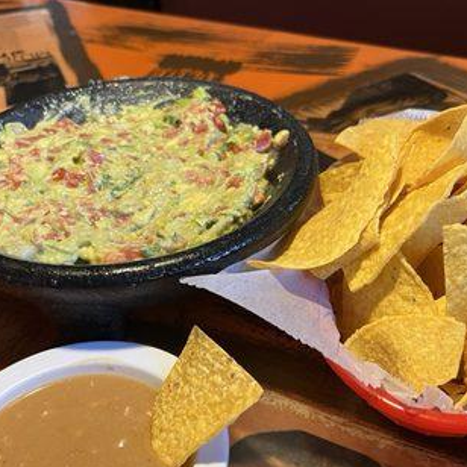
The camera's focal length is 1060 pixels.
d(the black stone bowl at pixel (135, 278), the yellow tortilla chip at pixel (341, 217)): 4.4 in
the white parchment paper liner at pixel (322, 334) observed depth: 20.7 in
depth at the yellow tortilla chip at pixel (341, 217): 21.7 in
